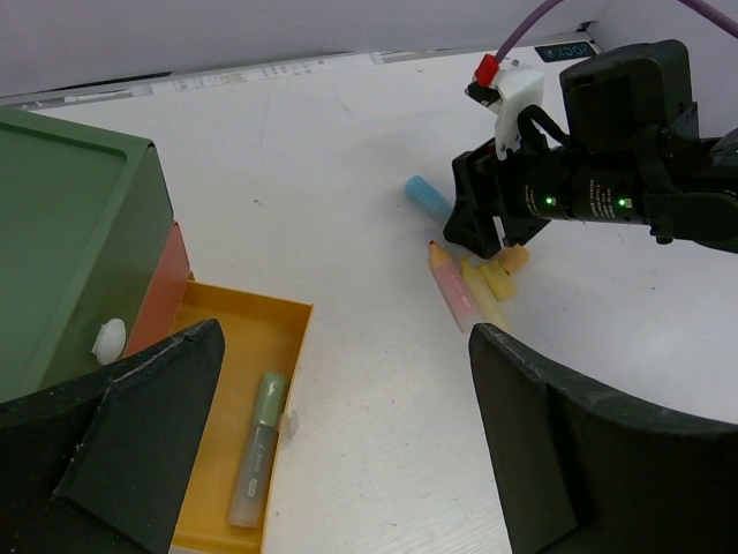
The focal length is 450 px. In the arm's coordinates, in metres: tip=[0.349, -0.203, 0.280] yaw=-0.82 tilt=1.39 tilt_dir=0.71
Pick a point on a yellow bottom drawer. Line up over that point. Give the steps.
Yellow bottom drawer: pixel (265, 328)
Going straight down, the gripper lands at: (288, 449)
Error right in the picture ≈ -0.028 m
Error up in the picture ≈ 0.103 m
Picture right, in the arm's axes = (cos(yaw), sin(yaw)) = (cos(-0.82), sin(-0.82)) = (0.682, -0.731)
Picture up, in the arm's axes = (-sin(yaw), cos(yaw)) = (0.731, 0.682)
Move = error right × picture right + error up × picture up = -0.028 × (0.682, -0.731) + 0.103 × (0.731, 0.682) = (0.056, 0.091) m
Target = tip + move = (0.349, -0.203) + (0.056, 0.091) = (0.405, -0.112) m
Length of the move = √(0.056² + 0.091²) = 0.107 m
Lined up to begin with (within 0.02 m)? 0.107 ≥ 0.02, so no
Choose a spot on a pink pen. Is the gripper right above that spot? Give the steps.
Pink pen: pixel (457, 294)
Going straight down, the gripper lands at: (288, 449)
Error right in the picture ≈ 0.155 m
Error up in the picture ≈ 0.150 m
Picture right, in the arm's axes = (cos(yaw), sin(yaw)) = (cos(-0.82), sin(-0.82)) = (0.682, -0.731)
Picture up, in the arm's axes = (-sin(yaw), cos(yaw)) = (0.731, 0.682)
Move = error right × picture right + error up × picture up = 0.155 × (0.682, -0.731) + 0.150 × (0.731, 0.682) = (0.215, -0.011) m
Target = tip + move = (0.349, -0.203) + (0.215, -0.011) = (0.564, -0.214) m
Length of the move = √(0.215² + (-0.011)²) = 0.215 m
Lined up (within 0.02 m)? 0.215 ≥ 0.02, so no
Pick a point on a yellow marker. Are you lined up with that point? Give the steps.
Yellow marker: pixel (488, 305)
Going straight down, the gripper lands at: (288, 449)
Error right in the picture ≈ 0.188 m
Error up in the picture ≈ 0.141 m
Picture right, in the arm's axes = (cos(yaw), sin(yaw)) = (cos(-0.82), sin(-0.82)) = (0.682, -0.731)
Picture up, in the arm's axes = (-sin(yaw), cos(yaw)) = (0.731, 0.682)
Move = error right × picture right + error up × picture up = 0.188 × (0.682, -0.731) + 0.141 × (0.731, 0.682) = (0.231, -0.041) m
Target = tip + move = (0.349, -0.203) + (0.231, -0.041) = (0.580, -0.244) m
Length of the move = √(0.231² + (-0.041)²) = 0.235 m
Lined up (within 0.02 m)? 0.235 ≥ 0.02, so no
